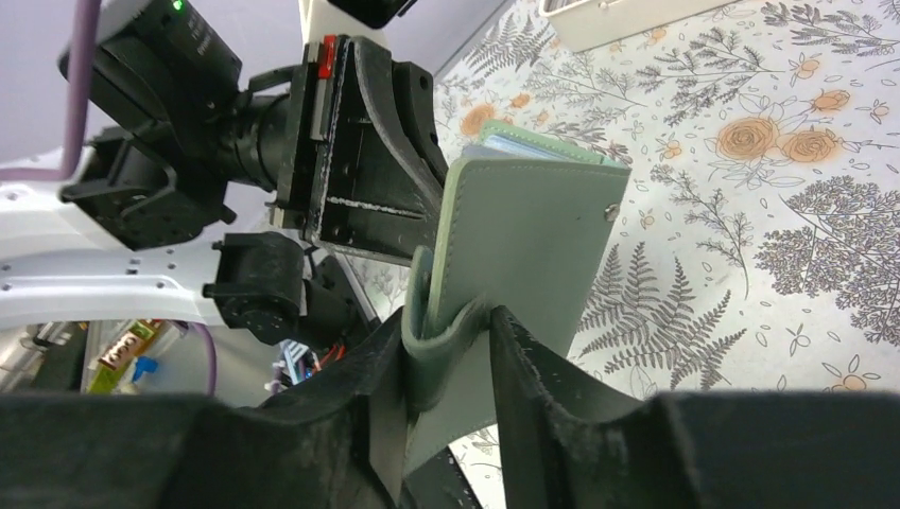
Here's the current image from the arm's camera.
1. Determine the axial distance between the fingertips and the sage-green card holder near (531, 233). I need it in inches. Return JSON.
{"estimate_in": 0.6}
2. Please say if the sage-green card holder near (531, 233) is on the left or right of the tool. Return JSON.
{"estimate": "right"}
